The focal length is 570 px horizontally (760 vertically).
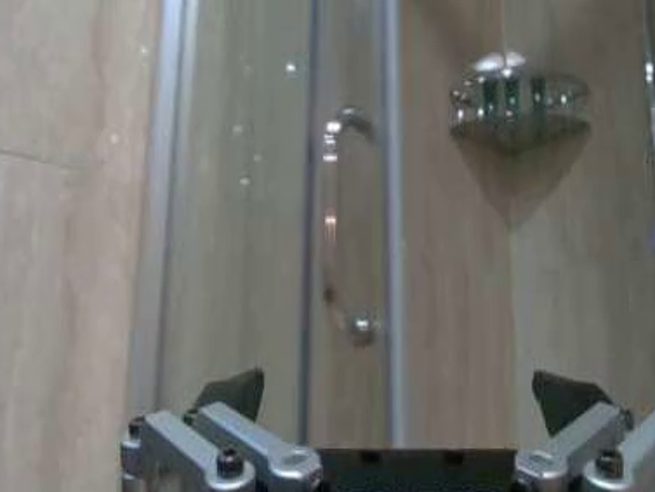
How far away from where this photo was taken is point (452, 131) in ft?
4.201

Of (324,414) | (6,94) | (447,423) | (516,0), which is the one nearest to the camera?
(324,414)

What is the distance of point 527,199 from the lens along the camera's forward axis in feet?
4.380

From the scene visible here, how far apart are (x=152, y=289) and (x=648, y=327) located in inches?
35.98

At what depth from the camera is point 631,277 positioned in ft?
3.619

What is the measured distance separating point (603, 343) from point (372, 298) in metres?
0.851

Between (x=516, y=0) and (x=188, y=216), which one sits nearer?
(x=188, y=216)

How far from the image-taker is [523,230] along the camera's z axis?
52.59 inches

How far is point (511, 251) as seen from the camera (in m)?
1.356

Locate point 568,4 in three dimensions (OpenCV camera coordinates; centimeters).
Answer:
(57.6, -43.0, 126.8)

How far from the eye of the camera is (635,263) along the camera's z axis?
43.27 inches

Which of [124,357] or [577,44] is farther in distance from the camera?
[577,44]

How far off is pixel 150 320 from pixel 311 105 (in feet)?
1.247

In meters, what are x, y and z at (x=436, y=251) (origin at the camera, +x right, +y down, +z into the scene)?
(0.242, 0.006, 1.206)

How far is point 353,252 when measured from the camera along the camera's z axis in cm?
48.4

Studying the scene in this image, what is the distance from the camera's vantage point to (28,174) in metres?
0.765

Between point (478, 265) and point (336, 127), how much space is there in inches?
33.43

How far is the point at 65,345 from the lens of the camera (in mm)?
768

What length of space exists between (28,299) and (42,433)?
127mm

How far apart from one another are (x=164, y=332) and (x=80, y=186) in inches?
7.47

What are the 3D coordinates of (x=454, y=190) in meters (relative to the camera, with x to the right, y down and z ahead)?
(0.294, -0.097, 1.262)

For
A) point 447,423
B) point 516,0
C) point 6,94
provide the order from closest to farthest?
point 6,94
point 447,423
point 516,0

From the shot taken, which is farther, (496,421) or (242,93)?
(496,421)
